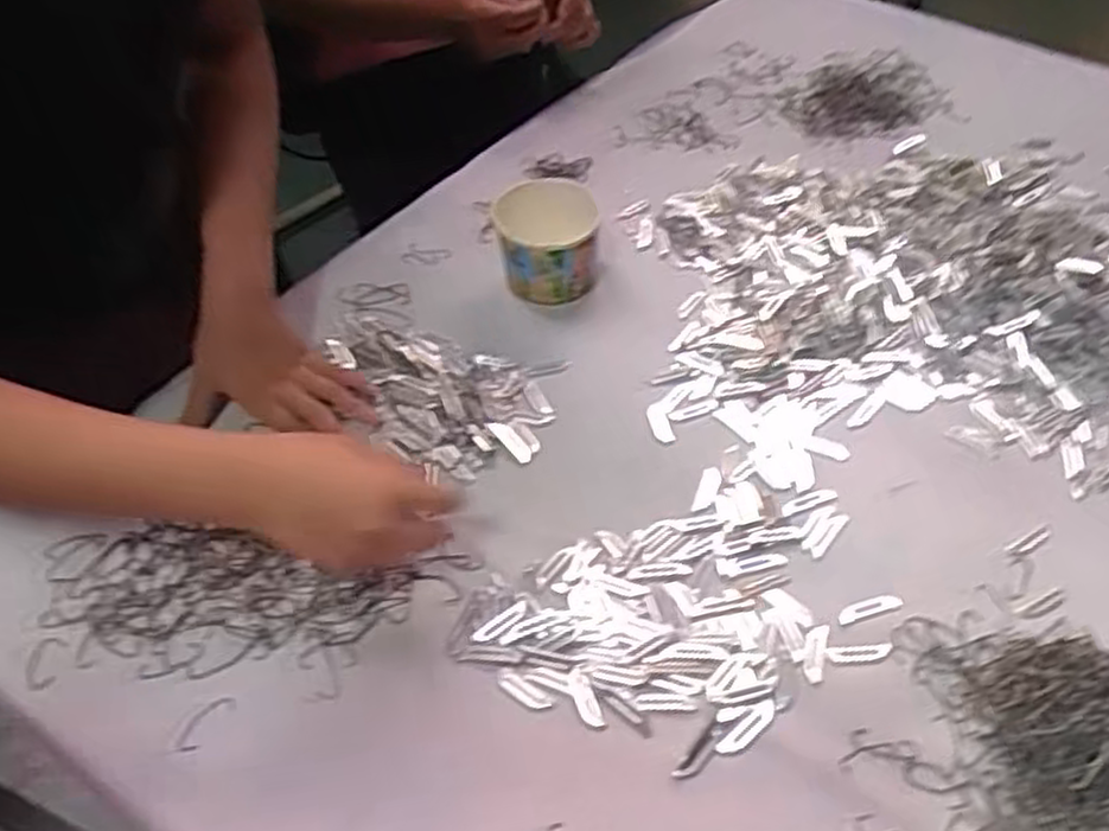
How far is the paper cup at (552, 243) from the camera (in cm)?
75.3
